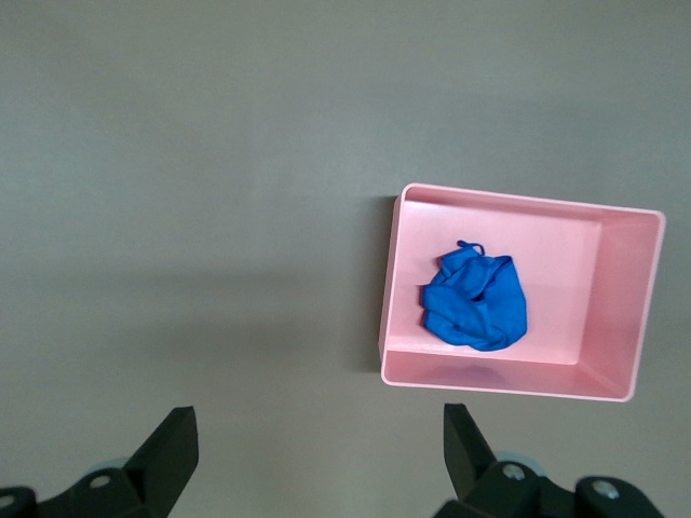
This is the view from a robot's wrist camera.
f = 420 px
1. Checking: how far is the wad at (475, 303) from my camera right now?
57.4 cm
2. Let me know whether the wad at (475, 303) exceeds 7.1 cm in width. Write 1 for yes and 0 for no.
1
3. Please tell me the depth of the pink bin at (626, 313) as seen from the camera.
53.9 cm
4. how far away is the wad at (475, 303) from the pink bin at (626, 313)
19.1 cm
